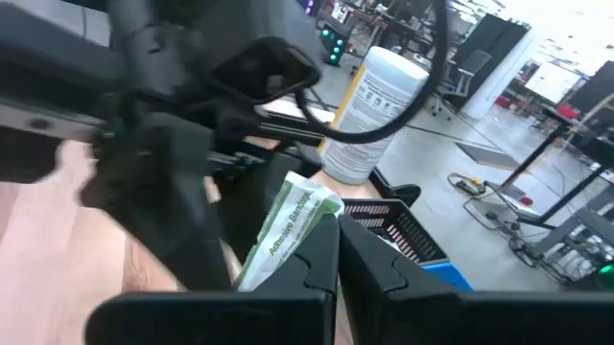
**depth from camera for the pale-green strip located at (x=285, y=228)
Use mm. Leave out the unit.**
117

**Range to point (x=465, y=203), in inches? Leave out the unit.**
118.8

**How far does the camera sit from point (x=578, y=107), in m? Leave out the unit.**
2.730

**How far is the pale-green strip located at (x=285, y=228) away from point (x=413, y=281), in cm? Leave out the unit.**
6.2

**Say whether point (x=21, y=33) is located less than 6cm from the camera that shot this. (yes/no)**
No

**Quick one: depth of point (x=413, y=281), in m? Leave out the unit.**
0.062

